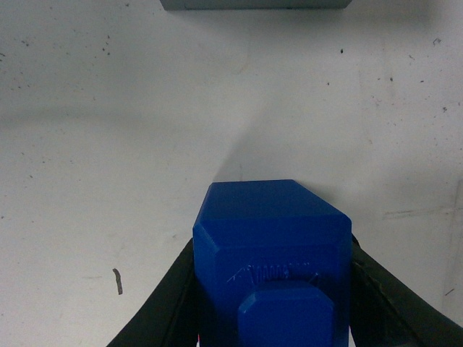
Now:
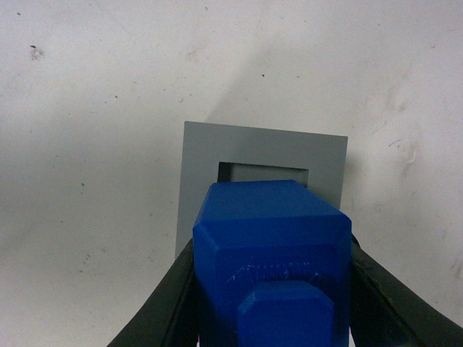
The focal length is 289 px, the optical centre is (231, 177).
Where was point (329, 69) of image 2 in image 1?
out of view
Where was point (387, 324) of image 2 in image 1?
on the gripper
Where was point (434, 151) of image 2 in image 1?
out of view
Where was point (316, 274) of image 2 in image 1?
on the gripper
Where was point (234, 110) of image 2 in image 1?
out of view
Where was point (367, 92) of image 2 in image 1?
out of view
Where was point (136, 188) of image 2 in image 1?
out of view
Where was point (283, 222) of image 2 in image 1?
on the gripper
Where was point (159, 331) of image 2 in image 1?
on the gripper
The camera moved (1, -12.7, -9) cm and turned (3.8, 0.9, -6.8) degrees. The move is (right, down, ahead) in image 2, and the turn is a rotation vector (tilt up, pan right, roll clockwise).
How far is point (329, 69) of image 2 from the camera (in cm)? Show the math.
Same point in image 1: out of view, so can't triangulate
Estimated depth ≈ 22.9 cm
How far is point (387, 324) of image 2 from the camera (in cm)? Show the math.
Same point in image 1: it moves with the camera, so can't triangulate
Estimated depth ≈ 6.7 cm
